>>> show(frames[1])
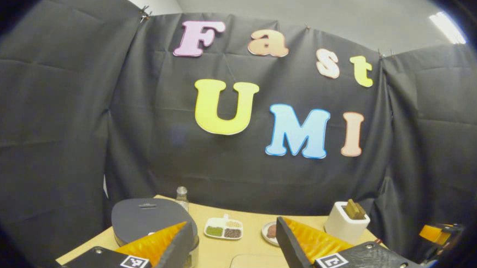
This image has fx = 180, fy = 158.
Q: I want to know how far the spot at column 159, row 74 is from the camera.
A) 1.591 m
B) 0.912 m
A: B
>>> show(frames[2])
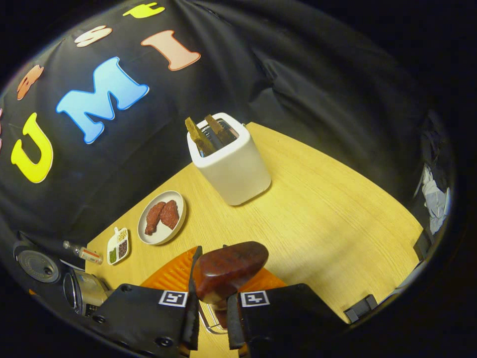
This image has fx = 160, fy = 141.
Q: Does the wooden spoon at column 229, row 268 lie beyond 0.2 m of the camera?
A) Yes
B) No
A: B
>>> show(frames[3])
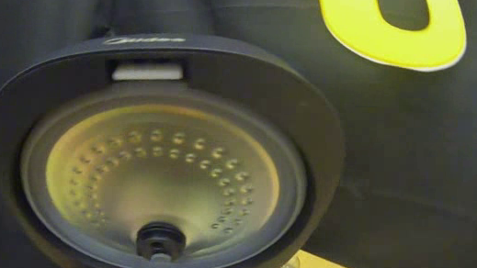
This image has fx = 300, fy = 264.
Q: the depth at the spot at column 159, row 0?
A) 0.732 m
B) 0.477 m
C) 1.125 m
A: A
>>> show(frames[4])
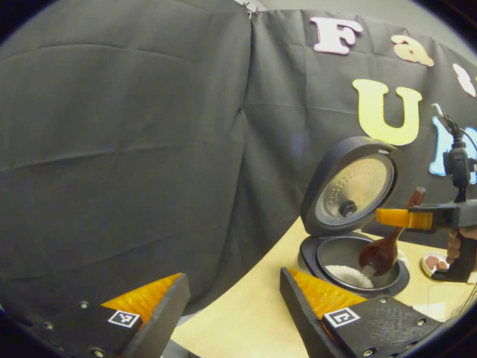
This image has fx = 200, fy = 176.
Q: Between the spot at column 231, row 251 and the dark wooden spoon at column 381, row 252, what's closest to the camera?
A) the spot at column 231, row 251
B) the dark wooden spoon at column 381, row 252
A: B
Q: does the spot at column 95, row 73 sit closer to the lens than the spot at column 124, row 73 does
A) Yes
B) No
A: A
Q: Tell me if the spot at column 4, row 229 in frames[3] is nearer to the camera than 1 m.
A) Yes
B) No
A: A
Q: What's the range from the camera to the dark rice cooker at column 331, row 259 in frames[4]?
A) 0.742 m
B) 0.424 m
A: B
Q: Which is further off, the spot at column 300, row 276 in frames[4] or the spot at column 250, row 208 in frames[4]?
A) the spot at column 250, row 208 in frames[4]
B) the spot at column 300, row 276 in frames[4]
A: A
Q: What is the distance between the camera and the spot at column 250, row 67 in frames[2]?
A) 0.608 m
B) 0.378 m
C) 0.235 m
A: A
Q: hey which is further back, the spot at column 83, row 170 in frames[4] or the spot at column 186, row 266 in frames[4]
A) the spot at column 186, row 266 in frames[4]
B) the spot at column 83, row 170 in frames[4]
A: A
